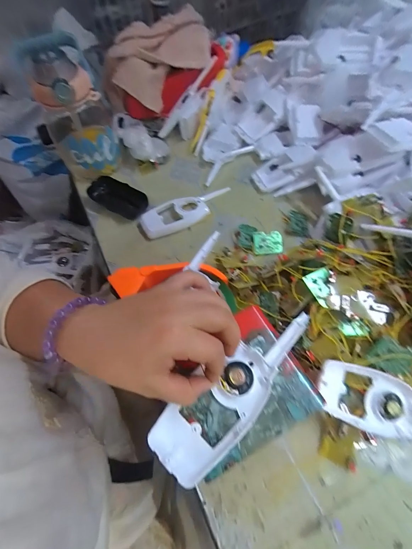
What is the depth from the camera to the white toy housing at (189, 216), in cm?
45.2
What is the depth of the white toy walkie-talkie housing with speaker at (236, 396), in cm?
23.3
